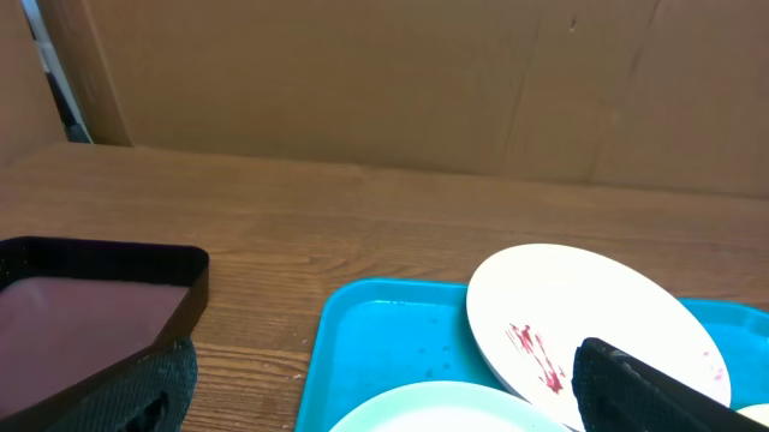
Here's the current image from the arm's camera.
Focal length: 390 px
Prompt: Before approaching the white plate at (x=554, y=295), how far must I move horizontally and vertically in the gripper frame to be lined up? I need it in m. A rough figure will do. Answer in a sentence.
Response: The gripper should go 0.15 m to the right and 0.15 m down.

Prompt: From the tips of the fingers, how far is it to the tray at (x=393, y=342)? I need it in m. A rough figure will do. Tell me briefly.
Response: About 0.22 m from the tray at (x=393, y=342).

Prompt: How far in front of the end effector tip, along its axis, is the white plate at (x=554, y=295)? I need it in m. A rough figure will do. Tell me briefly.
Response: 0.21 m more.

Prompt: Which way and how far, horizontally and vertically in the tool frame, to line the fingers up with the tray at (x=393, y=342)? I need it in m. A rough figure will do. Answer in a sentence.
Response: Aligning the claw with the tray at (x=393, y=342) in the tool frame takes 0.01 m to the right and 0.15 m down.

